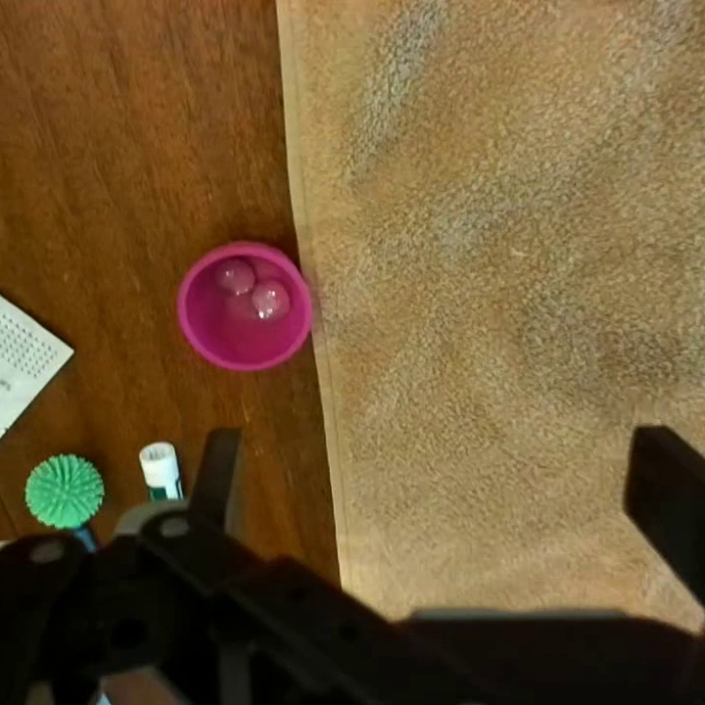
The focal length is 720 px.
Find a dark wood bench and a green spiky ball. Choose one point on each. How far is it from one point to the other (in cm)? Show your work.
Dark wood bench: pixel (104, 147), depth ≈ 32.3 cm
Green spiky ball: pixel (65, 493), depth ≈ 37.8 cm
Offset across the image ≈ 17.0 cm
Depth offset = 37.8 - 32.3 = 5.5 cm
Total distance = sqrt(offset across the image^2 + depth offset^2) = sqrt(17.0^2 + 5.5^2) = 17.9 cm
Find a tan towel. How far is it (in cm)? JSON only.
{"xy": [603, 246], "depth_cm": 33.4}
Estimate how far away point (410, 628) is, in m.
0.09
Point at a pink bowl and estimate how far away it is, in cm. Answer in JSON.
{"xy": [251, 342], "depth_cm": 35.1}
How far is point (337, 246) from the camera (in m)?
0.33
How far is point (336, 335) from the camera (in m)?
0.36
